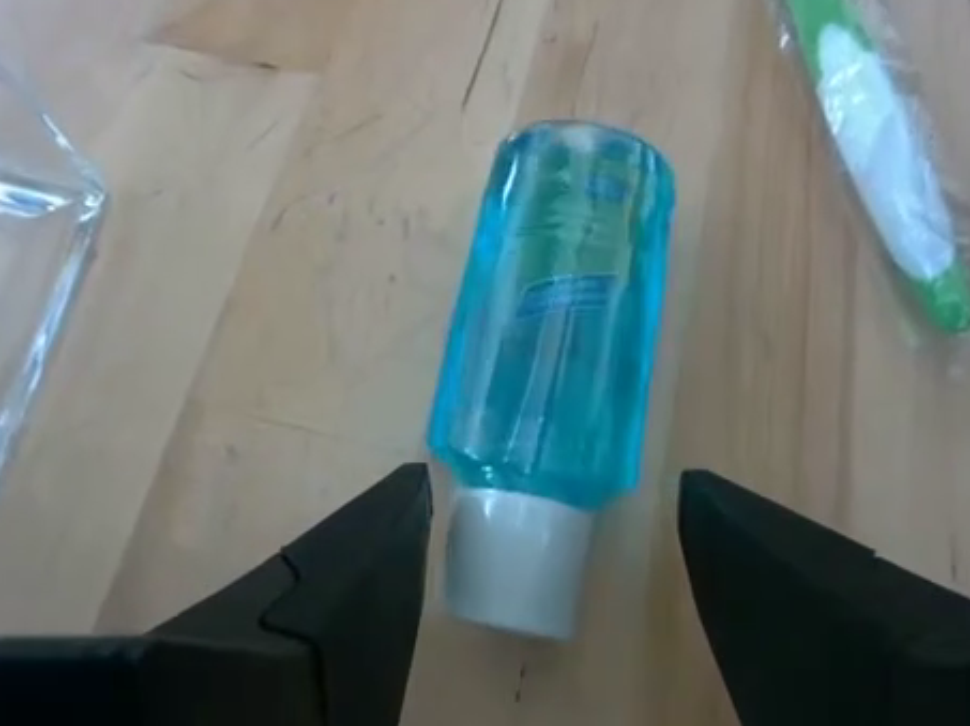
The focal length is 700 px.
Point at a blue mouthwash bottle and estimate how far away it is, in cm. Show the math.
Position in the image: (549, 305)
Edge pixels: (508, 631), (582, 122)
Apparent span = √((582 - 508)² + (631 - 122)²) = 514 px
Actual span ≈ 8.8 cm
Distance = focal length · actual span / apparent span = 700 · 8.8 / 514 = 12.0 cm
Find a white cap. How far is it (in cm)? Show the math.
Position in the image: (508, 562)
Edge pixels: (445, 548), (584, 576)
Apparent span = √((584 - 445)² + (576 - 548)²) = 142 px
Actual span ≈ 2.3 cm
Distance = focal length · actual span / apparent span = 700 · 2.3 / 142 = 11.3 cm
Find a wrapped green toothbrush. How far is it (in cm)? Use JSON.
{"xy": [883, 176], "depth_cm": 13.5}
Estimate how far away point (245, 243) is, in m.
0.142
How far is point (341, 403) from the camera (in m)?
0.130
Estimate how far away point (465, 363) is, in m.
0.116
